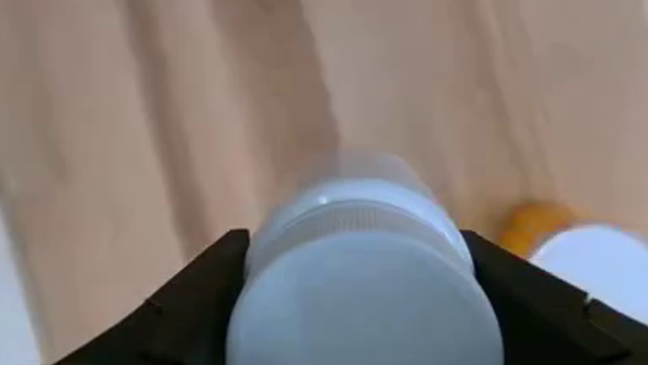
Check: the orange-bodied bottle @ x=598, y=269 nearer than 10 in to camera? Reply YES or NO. YES
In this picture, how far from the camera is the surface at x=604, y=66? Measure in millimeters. Somewhere near 227 mm.
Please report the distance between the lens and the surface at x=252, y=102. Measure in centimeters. Looks like 25.0 cm.
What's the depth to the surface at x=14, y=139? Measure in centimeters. Depth: 27.0 cm.
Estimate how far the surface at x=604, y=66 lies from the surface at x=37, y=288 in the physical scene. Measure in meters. I'd say 0.287 m.
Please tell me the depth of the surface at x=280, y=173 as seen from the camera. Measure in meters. Maybe 0.252 m.
